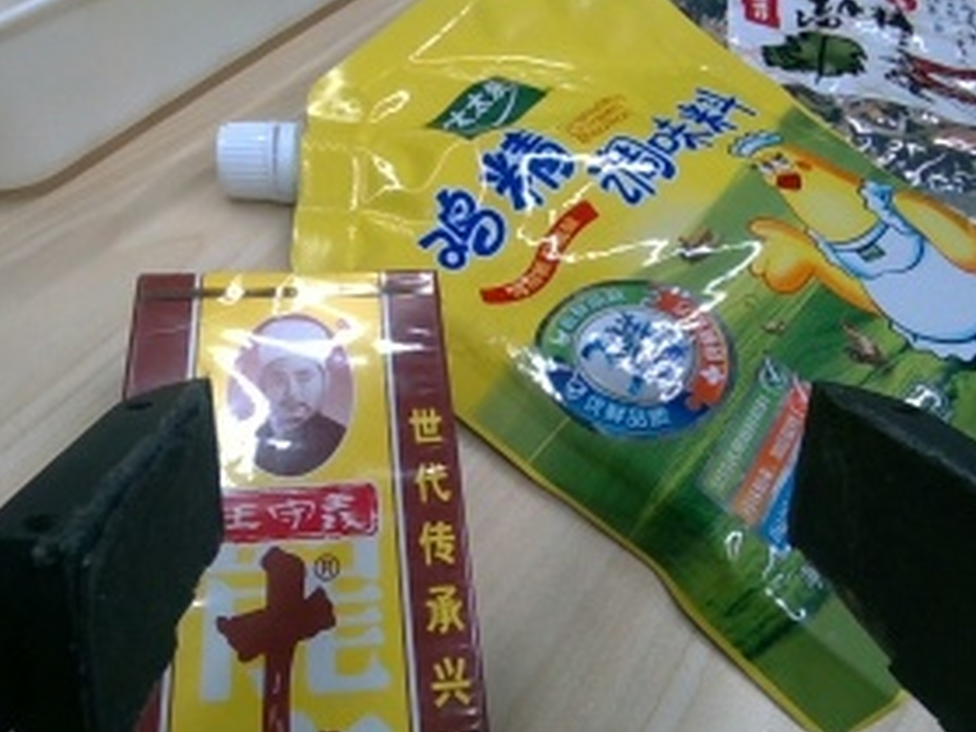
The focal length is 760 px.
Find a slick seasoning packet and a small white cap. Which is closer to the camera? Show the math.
Slick seasoning packet: at (320, 695), depth ~ 11.4 cm
Small white cap: at (257, 148), depth ~ 19.5 cm
Depths: 11.4 < 19.5
Closer: slick seasoning packet
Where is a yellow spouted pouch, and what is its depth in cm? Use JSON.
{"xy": [683, 260], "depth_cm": 17.8}
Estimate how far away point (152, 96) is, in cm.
21.3
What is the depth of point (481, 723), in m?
0.114
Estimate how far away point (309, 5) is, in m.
0.242
